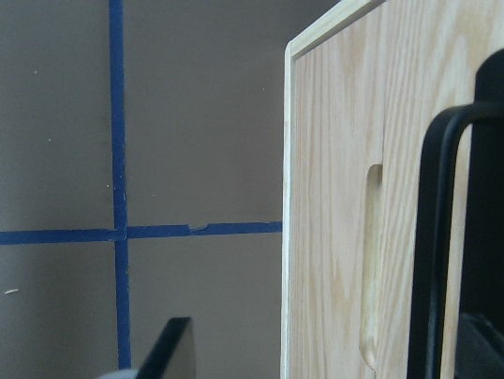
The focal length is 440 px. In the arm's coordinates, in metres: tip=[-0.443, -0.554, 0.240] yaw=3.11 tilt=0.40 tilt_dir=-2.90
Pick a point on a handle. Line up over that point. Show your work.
Handle: at (502, 113)
Spot straight below the gripper: (209, 245)
Gap right in the picture ≈ 0.067 m
Gap up in the picture ≈ 0.078 m
Picture right, in the arm's axes = (cos(yaw), sin(yaw)) = (cos(3.11), sin(3.11)) = (-1.000, 0.032)
Picture up, in the arm's axes = (-sin(yaw), cos(yaw)) = (-0.032, -1.000)
Move = gap right · picture right + gap up · picture up = 0.067 · (-1.000, 0.032) + 0.078 · (-0.032, -1.000) = (-0.069, -0.076) m
Goal = tip + move = (-0.443, -0.554) + (-0.069, -0.076) = (-0.512, -0.630) m
Length of the move = √((-0.069)² + (-0.076)²) = 0.103 m
Lined up before the move (within 0.02 m)? 0.103 ≥ 0.02, so no
